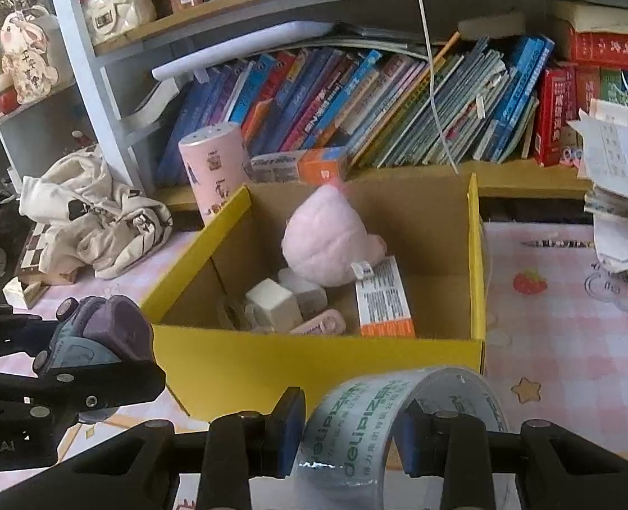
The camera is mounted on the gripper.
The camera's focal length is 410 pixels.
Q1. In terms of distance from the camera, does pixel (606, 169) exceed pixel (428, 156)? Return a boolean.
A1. False

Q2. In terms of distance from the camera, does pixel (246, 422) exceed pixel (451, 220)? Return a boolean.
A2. False

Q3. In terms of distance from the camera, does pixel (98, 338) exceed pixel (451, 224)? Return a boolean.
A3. False

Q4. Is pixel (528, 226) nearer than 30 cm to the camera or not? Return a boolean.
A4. False

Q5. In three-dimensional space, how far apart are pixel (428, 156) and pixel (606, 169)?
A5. Close to 29.8 cm.

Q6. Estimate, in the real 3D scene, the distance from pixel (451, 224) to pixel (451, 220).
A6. Somewhere around 0.5 cm.

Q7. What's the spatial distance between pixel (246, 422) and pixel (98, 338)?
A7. roughly 11.0 cm

